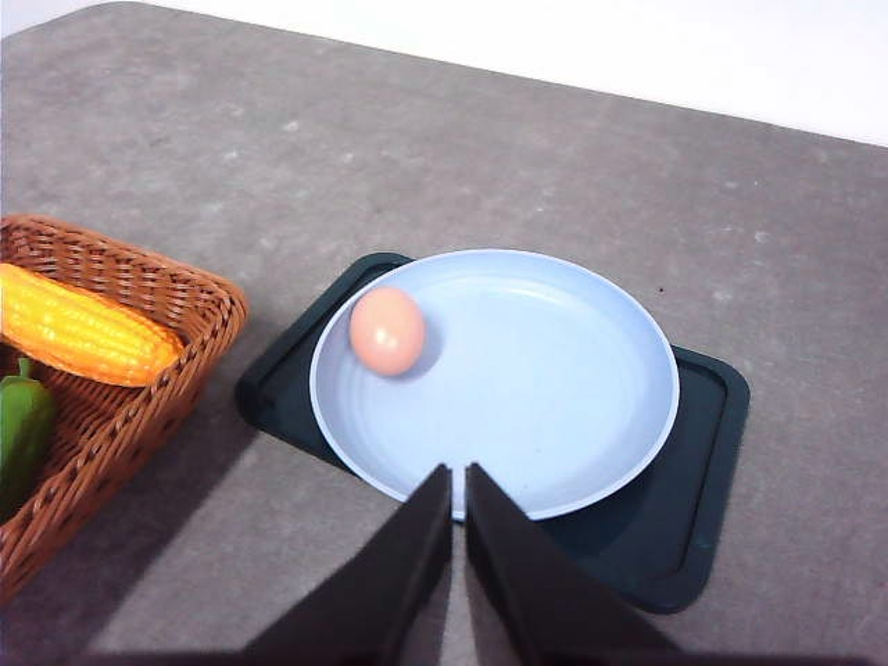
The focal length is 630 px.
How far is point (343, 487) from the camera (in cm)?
32.3
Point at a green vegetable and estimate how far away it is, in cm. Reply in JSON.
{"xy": [18, 425], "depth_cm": 29.8}
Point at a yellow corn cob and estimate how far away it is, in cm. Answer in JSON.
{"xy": [78, 326], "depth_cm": 33.5}
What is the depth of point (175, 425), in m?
0.333
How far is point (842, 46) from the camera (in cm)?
55.2
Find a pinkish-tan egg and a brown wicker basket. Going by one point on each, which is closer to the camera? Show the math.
Pinkish-tan egg: pixel (389, 329), depth ≈ 34.6 cm
Brown wicker basket: pixel (125, 415), depth ≈ 27.9 cm
Depths: 27.9 < 34.6
Closer to the camera: brown wicker basket
